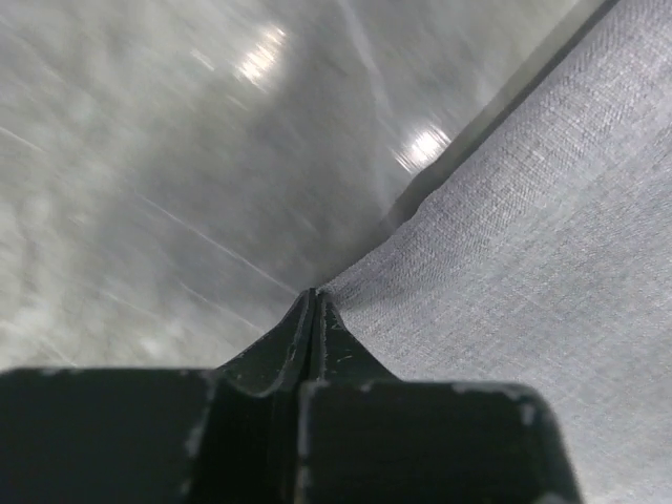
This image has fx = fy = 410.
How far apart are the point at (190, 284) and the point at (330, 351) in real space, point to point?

Looks like 0.080m.

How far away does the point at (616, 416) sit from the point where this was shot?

Its depth is about 0.178m.

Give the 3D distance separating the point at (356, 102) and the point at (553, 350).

That's roughly 0.123m.

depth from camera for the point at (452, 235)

Its depth is about 0.138m.

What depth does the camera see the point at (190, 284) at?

That's 0.150m.

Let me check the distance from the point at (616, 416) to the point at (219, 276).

It's about 0.179m.

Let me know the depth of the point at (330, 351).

Depth: 0.091m.

